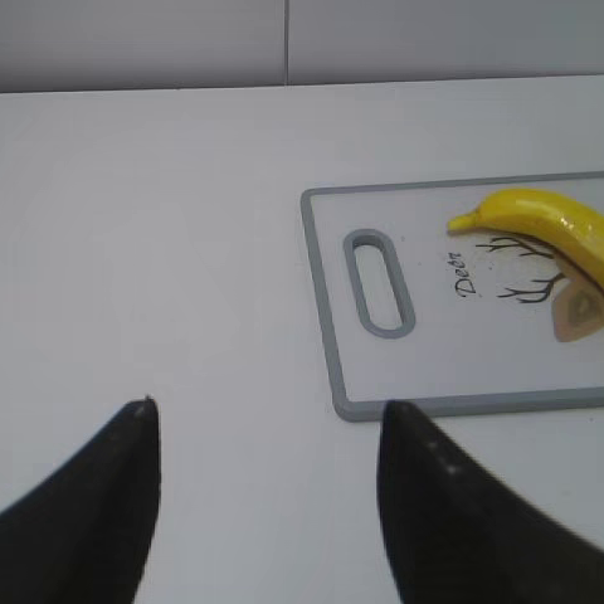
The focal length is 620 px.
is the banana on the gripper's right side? yes
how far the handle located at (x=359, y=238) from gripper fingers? approx 39.7 centimetres
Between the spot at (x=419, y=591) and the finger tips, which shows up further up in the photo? In the photo, the finger tips appear further up.
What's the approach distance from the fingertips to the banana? 33.9 centimetres in the pointing direction.
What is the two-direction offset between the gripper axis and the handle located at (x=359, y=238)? The gripper should go 7.8 centimetres right and 6.8 centimetres down.
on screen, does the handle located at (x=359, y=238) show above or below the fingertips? The handle located at (x=359, y=238) appears above the fingertips in the picture.
